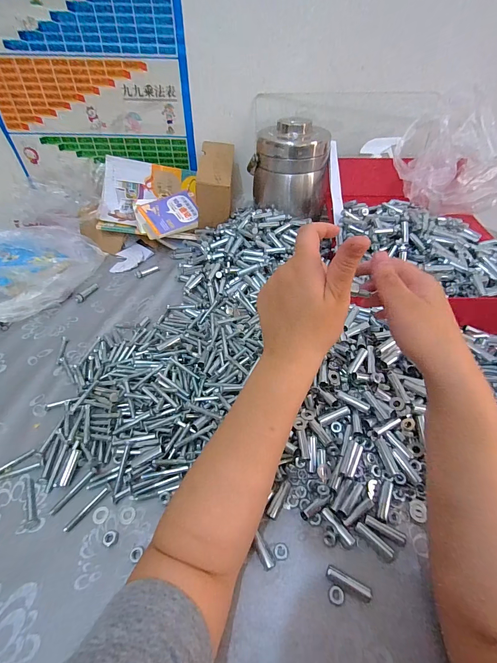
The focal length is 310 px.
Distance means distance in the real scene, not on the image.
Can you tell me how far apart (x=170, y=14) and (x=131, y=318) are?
1.974 ft

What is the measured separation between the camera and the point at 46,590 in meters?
0.286

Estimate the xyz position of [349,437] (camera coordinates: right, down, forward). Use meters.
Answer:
(0.119, 0.125, 0.362)

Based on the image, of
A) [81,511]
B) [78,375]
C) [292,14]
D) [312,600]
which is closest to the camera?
[312,600]

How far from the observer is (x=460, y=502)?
0.233m

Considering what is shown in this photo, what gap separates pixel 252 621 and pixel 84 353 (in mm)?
412

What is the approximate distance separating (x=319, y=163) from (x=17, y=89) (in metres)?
0.705

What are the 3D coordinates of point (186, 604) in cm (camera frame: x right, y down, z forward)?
(-4.3, 18.9, 21.2)

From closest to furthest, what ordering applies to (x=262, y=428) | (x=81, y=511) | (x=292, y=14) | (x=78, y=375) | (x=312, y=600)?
(x=262, y=428)
(x=312, y=600)
(x=81, y=511)
(x=78, y=375)
(x=292, y=14)

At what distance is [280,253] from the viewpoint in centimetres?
58.7

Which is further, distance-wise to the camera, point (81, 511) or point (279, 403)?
point (81, 511)

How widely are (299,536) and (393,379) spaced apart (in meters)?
0.210

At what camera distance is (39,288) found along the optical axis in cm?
55.4

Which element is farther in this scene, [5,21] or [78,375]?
[5,21]

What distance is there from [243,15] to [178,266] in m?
0.502

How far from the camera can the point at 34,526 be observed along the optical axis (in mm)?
322

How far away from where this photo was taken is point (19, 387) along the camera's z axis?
0.452m

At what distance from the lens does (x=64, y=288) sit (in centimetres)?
58.7

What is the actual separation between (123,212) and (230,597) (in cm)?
73.6

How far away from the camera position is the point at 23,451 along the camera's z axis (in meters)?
0.383

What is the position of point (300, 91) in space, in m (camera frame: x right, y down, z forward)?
(0.117, -0.541, 0.693)

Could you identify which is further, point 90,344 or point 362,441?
point 90,344

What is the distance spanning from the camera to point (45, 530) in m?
0.320
